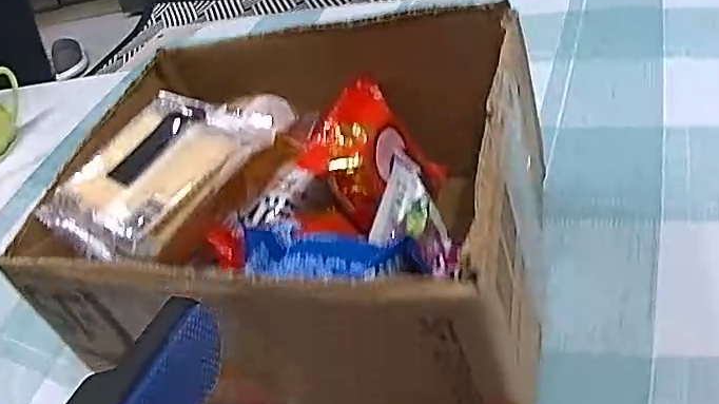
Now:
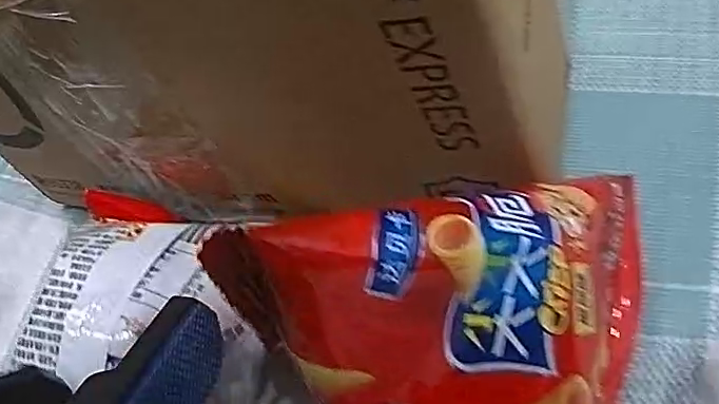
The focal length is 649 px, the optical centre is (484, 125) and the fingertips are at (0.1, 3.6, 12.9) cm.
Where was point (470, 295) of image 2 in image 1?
out of view
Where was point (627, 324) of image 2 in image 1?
out of view
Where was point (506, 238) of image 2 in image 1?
out of view
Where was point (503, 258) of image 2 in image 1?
out of view
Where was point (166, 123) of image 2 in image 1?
[258, 376]
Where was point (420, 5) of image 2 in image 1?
[459, 345]
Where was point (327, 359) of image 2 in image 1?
out of view
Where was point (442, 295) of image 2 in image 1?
out of view
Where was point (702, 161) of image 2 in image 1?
out of view
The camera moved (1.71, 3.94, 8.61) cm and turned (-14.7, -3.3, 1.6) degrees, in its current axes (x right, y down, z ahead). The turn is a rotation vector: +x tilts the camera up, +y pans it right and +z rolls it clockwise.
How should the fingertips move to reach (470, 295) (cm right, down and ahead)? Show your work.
Same point in image 1: out of view, so can't triangulate
Estimated depth ≈ 12.0 cm
Right of the camera = (x - centre x) * depth / focal length = (470 - 484) * 12.0 / 649 = -0.3 cm
Down from the camera = (y - centre y) * depth / focal length = (295 - 125) * 12.0 / 649 = 3.1 cm
Offset = (right, down, depth) - fingertips = (-0.3, 3.1, 12.0) - (0.1, 3.6, 12.9) = (-0.4, -0.5, -0.9) cm
Between the fingers? yes
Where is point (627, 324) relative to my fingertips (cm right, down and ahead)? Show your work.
Same point in image 1: out of view, so can't triangulate
Estimated depth ≈ 14.9 cm
Right of the camera ≈ 3.5 cm
Down from the camera ≈ 4.8 cm
Offset = (right, down, depth) - fingertips = (3.5, 4.8, 14.9) - (0.1, 3.6, 12.9) = (3.4, 1.2, 2.0) cm
Between the fingers? no
